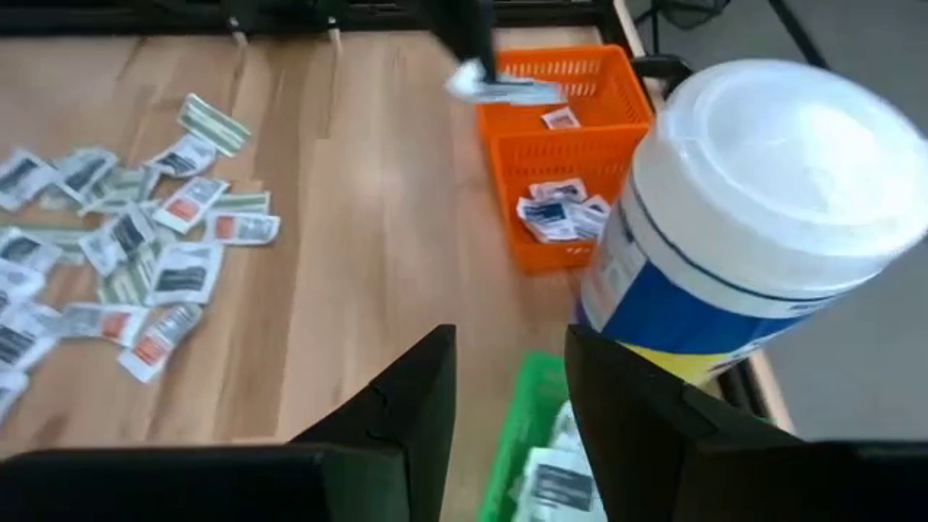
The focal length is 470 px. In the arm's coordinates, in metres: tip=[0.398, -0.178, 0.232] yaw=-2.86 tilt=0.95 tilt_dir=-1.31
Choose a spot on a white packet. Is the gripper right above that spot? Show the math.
White packet: pixel (142, 360)
Spot straight below the gripper: (480, 488)
Error right in the image ≈ -0.249 m
Error up in the image ≈ 0.082 m
Image right, in the arm's axes = (cos(yaw), sin(yaw)) = (cos(-2.86), sin(-2.86)) = (-0.961, -0.278)
Image up, in the arm's axes = (-sin(yaw), cos(yaw)) = (0.278, -0.961)
Move = error right × image right + error up × image up = -0.249 × (-0.961, -0.278) + 0.082 × (0.278, -0.961) = (0.262, -0.010) m
New position = tip + move = (0.398, -0.178) + (0.262, -0.010) = (0.660, -0.188) m
Length of the move = √(0.262² + (-0.010)²) = 0.262 m
Lined up (within 0.02 m)? 0.262 ≥ 0.02, so no
